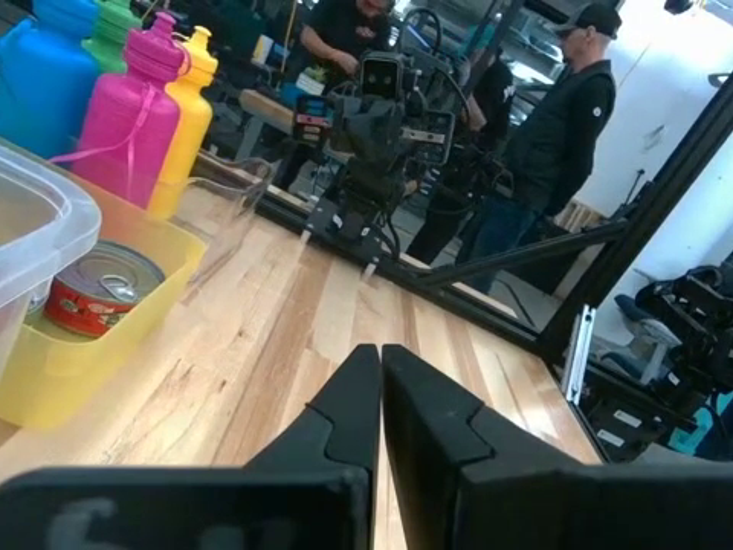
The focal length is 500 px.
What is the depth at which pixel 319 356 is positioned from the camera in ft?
1.532

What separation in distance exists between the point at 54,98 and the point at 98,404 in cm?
27.8

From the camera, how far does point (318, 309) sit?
0.555 m

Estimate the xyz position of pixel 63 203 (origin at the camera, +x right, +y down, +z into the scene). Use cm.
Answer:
(-10.6, -2.5, 16.7)

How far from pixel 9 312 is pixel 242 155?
2029 mm

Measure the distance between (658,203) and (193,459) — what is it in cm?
68.1

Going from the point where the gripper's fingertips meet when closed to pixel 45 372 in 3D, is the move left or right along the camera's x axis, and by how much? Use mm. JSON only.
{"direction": "left", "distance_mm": 161}

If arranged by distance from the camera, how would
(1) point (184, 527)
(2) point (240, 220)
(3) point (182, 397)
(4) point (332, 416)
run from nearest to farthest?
(1) point (184, 527) < (4) point (332, 416) < (3) point (182, 397) < (2) point (240, 220)

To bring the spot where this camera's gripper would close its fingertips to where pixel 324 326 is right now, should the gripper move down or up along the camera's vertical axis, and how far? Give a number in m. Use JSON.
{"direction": "down", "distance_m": 0.034}

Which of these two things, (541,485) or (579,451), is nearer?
(541,485)

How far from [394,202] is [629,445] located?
0.569 m

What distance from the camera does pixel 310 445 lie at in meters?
0.062

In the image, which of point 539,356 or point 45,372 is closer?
point 45,372

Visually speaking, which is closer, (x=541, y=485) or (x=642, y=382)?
(x=541, y=485)

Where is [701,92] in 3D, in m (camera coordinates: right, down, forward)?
(3.180, -1.735, 4.856)

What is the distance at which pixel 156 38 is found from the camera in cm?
39.8

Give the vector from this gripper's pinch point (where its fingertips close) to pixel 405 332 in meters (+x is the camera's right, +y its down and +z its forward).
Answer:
(0.043, 0.051, 0.510)

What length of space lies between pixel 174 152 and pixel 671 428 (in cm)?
85.1

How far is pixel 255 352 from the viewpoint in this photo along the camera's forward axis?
1.385 feet

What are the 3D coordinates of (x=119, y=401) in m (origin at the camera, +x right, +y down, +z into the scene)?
(-0.155, 0.079, 0.300)

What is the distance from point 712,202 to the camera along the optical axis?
14.036ft

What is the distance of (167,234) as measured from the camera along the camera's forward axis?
394 millimetres

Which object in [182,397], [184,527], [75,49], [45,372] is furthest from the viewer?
[75,49]

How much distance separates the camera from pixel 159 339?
37.1 centimetres

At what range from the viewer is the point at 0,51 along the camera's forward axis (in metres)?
0.388

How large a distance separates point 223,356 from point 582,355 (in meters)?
0.564

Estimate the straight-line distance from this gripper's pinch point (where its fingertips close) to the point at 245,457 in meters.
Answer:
0.239
